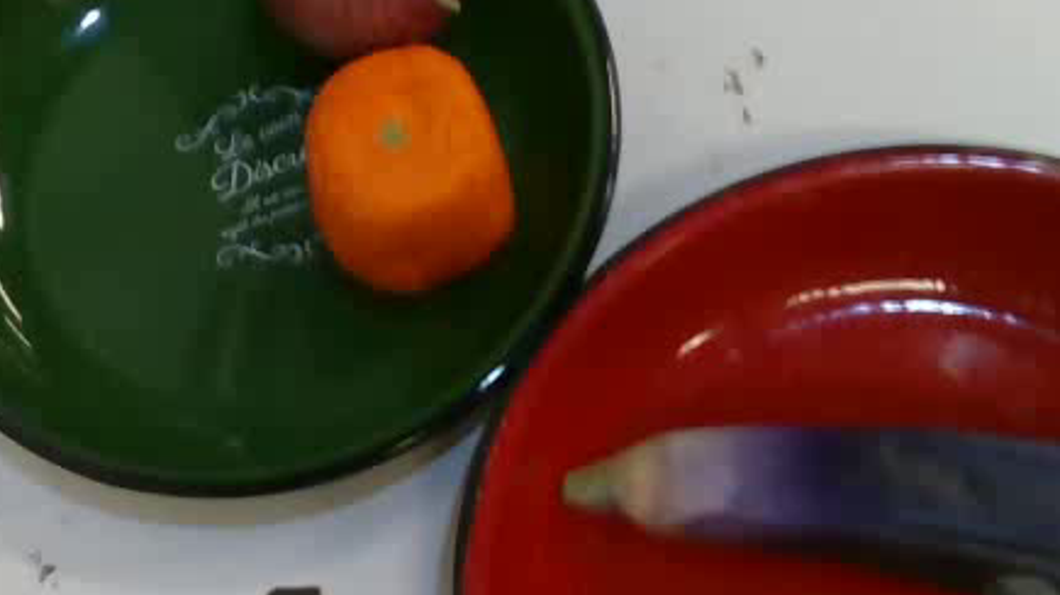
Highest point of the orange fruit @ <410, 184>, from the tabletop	0.05 m
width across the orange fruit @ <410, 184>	0.06 m
